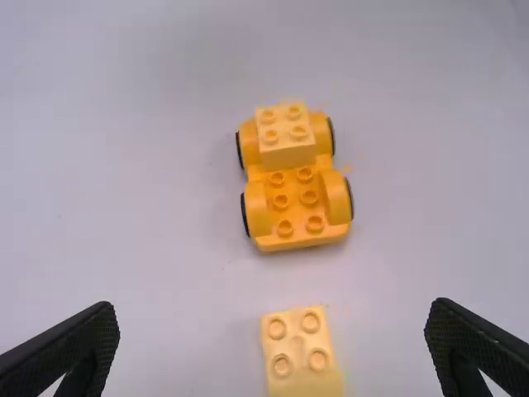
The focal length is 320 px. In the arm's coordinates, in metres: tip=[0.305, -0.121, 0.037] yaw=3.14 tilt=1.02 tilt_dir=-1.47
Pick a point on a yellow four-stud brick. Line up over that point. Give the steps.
Yellow four-stud brick: at (301, 380)
Where the gripper would land: (296, 347)
Gap right in the picture ~ 0.002 m
Gap up in the picture ~ -0.013 m
Picture right, in the arm's axes = (cos(yaw), sin(yaw)) = (cos(3.14), sin(3.14)) = (-1.000, 0.002)
Picture up, in the arm's axes = (-sin(yaw), cos(yaw)) = (-0.002, -1.000)
Move = gap right * picture right + gap up * picture up = 0.002 * (-1.000, 0.002) + (-0.013) * (-0.002, -1.000) = (-0.002, 0.013) m
New position = tip + move = (0.305, -0.121) + (-0.002, 0.013) = (0.303, -0.108) m
Distance to move = sqrt((-0.002)**2 + 0.013**2) = 0.013 m
Lined up before the move (within 0.02 m)? 0.013 < 0.02, so yes
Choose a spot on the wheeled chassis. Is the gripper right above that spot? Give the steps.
Wheeled chassis: at (295, 189)
Where the gripper would land: (296, 347)
Gap right in the picture ~ 0.004 m
Gap up in the picture ~ 0.081 m
Picture right, in the arm's axes = (cos(yaw), sin(yaw)) = (cos(3.14), sin(3.14)) = (-1.000, 0.002)
Picture up, in the arm's axes = (-sin(yaw), cos(yaw)) = (-0.002, -1.000)
Move = gap right * picture right + gap up * picture up = 0.004 * (-1.000, 0.002) + 0.081 * (-0.002, -1.000) = (-0.004, -0.081) m
New position = tip + move = (0.305, -0.121) + (-0.004, -0.081) = (0.301, -0.202) m
Distance to move = sqrt((-0.004)**2 + (-0.081)**2) = 0.081 m
Lined up (within 0.02 m)? 0.081 >= 0.02, so no
